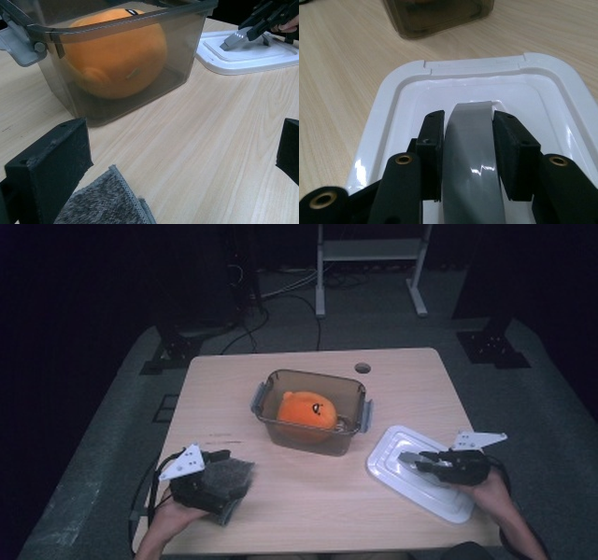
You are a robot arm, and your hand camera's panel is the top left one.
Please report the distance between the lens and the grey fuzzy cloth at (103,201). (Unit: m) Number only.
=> 0.162
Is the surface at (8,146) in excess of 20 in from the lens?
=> no
